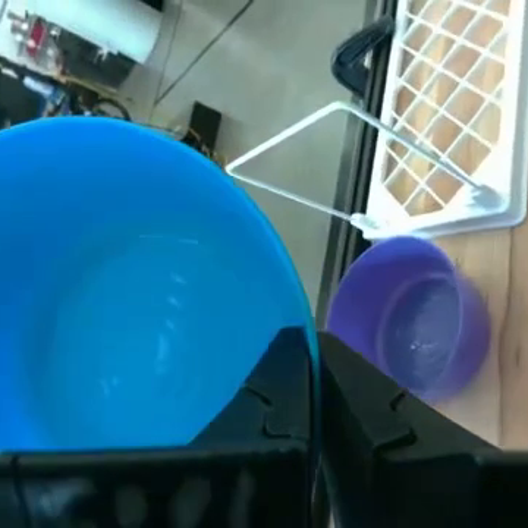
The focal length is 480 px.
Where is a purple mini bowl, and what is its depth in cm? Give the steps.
Pixel: (409, 317)
Endpoints: (351, 265), (481, 362)
Apparent span = sqrt((481 - 351)^2 + (362 - 265)^2) = 162 px
Actual span ≈ 11.1 cm
Depth = focal length * actual span / apparent span = 480 * 11.1 / 162 = 32.9 cm
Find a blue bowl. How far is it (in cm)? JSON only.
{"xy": [78, 294], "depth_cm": 14.8}
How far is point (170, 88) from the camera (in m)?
4.36
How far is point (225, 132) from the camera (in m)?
3.14
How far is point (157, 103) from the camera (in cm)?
427.5
